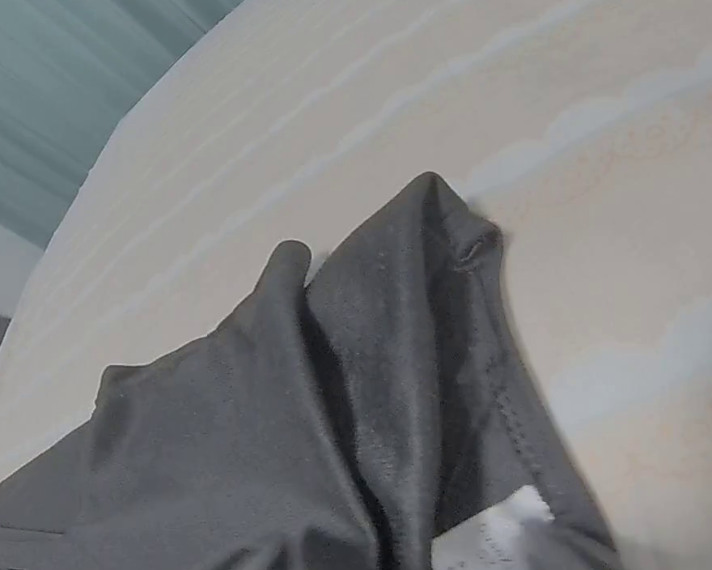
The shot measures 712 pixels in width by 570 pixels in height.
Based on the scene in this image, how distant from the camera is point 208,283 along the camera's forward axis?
0.705 ft

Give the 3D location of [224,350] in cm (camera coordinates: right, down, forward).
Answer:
(-6.2, 3.0, 19.3)

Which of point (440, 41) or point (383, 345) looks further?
point (440, 41)

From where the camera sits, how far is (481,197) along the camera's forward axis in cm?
12.8

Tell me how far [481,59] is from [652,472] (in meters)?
0.17

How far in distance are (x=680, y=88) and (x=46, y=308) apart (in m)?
0.71

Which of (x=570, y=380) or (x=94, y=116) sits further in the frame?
(x=94, y=116)

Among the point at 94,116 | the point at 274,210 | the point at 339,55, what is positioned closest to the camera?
the point at 274,210

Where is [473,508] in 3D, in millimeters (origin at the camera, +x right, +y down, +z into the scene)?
(25, 49, 82)

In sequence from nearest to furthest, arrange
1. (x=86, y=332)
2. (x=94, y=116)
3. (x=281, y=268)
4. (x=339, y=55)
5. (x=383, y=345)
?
(x=383, y=345) < (x=281, y=268) < (x=339, y=55) < (x=86, y=332) < (x=94, y=116)

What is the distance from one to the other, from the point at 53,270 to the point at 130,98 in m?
1.17

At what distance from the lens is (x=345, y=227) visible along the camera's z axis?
16.4cm

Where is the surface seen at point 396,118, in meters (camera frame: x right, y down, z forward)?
(0.018, -0.075, 0.183)

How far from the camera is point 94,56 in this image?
136.5cm

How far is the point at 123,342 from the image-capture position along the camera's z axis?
10.19 inches

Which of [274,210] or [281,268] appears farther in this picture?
[274,210]

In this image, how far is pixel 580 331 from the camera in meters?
0.09

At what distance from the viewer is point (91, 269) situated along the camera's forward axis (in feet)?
1.44

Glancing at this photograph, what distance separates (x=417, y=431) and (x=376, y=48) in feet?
0.76

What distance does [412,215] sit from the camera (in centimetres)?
12.0

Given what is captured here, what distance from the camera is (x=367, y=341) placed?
0.13 meters

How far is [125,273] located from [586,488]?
357 mm
